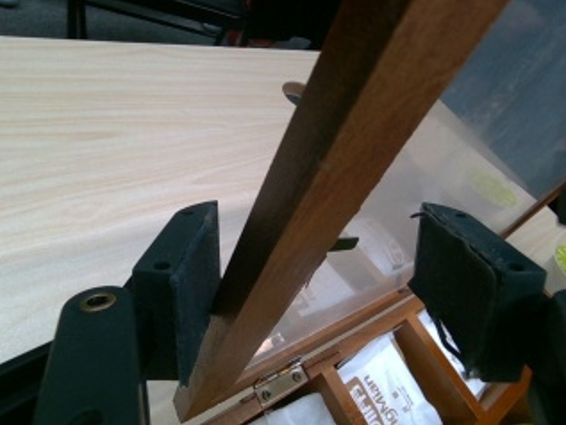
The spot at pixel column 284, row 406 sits 16.5cm from the camera.
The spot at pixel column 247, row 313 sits 8.5cm from the camera.
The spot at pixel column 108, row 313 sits 6.3cm from the camera.
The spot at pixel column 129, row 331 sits 6.0cm from the camera.
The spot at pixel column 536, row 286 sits 6.8cm from the camera.
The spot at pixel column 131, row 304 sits 6.6cm from the camera.
